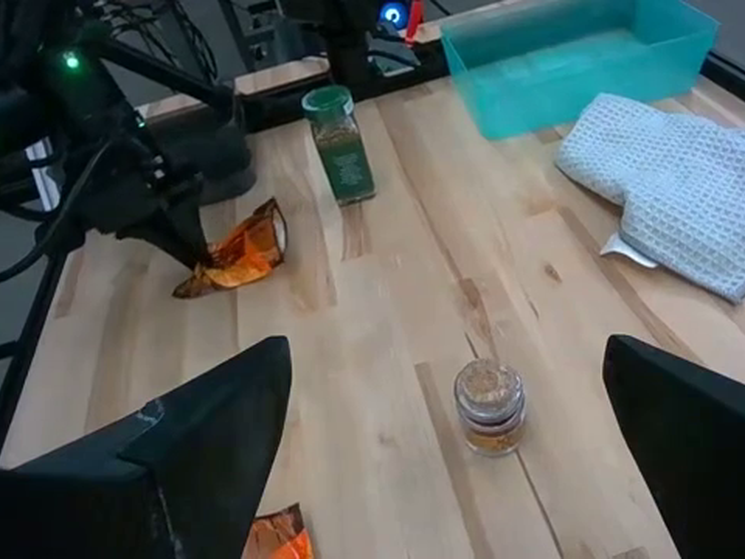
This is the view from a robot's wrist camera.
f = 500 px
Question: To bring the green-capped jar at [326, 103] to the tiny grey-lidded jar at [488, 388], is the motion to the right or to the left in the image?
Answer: right

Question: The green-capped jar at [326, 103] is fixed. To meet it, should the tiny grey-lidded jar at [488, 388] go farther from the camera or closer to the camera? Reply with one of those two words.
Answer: farther

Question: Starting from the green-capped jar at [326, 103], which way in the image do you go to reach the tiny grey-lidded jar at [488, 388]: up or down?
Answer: down

